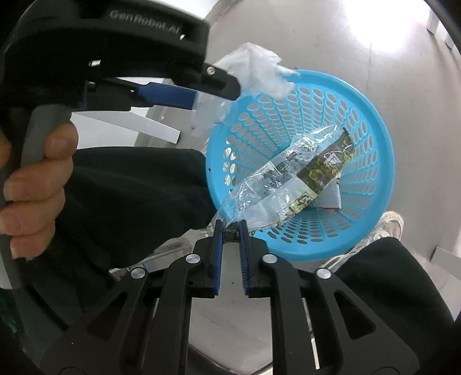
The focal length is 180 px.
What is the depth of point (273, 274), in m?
0.07
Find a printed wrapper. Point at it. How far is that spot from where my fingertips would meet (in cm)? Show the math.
Where the fingertips would meet: pixel (230, 231), depth ≈ 12.9 cm
Printed wrapper: pixel (288, 185), depth ≈ 14.9 cm
Forward = object depth − fingertip depth = 14.9 − 12.9 = 2.0 cm
Right of the fingertips ≈ 5.1 cm
Down from the fingertips ≈ -3.5 cm
Straight-line distance = √(forward² + right² + down²) = √(2.0² + 5.1² + (-3.5)²) = 6.5 cm
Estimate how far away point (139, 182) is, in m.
0.24
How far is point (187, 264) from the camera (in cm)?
7.3
